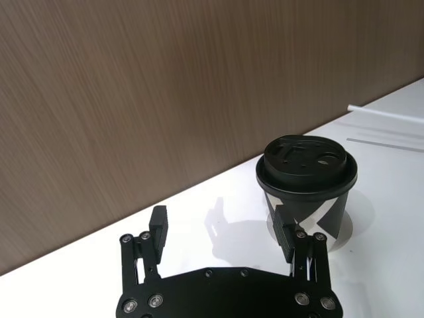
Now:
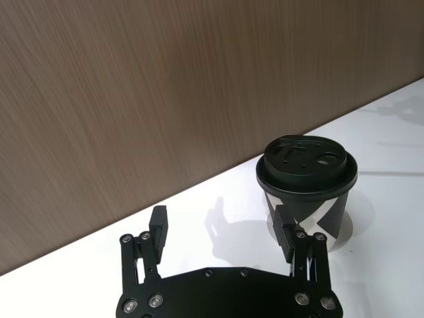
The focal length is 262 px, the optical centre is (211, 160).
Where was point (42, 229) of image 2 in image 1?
[41, 229]
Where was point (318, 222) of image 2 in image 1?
[318, 222]
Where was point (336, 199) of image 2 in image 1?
[336, 199]
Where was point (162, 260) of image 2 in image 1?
[162, 260]
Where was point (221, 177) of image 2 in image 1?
[221, 177]
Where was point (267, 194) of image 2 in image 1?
[267, 194]
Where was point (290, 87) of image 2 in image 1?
[290, 86]
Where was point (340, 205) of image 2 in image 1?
[340, 205]
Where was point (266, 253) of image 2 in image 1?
[266, 253]
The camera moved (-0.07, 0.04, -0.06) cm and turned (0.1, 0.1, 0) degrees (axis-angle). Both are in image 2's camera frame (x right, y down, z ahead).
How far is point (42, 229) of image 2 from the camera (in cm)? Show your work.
In image 1: (41, 229)
Lens distortion: small
With the camera's turn undone = (41, 229) rotated by (-0.1, -0.1, 0) degrees = (40, 230)
Shift in x = 40 − 42 = -2 px, too small to triangulate
Depth ≈ 34.0 cm
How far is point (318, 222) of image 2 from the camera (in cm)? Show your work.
In image 1: (318, 222)
Lens distortion: small
With the camera's turn undone = (318, 222) rotated by (-0.1, -0.1, 0) degrees = (318, 222)
Shift in x = 318 − 318 = 0 px, too small to triangulate
Depth ≈ 22.8 cm
